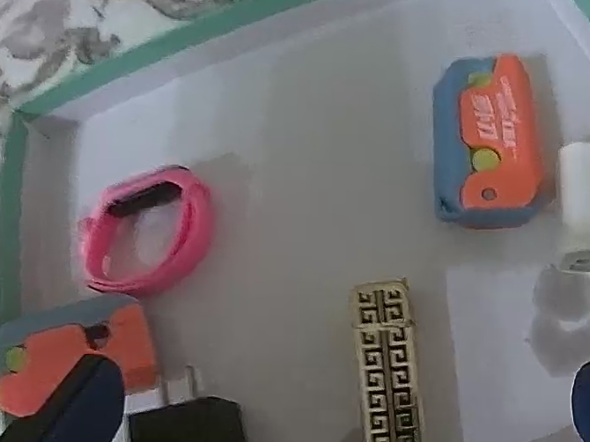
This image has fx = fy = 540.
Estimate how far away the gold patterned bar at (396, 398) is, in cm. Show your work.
Physical size ≈ 1.9 cm
Endpoints: (360, 402), (418, 396)
Size in pixels = √((418 - 360)² + (402 - 396)²) = 58 px
Depth = focal length × physical size / size in pixels = 540 × 1.9 / 58 = 17.7 cm
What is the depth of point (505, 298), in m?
0.194
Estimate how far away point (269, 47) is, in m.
0.267
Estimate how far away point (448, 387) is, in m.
0.184
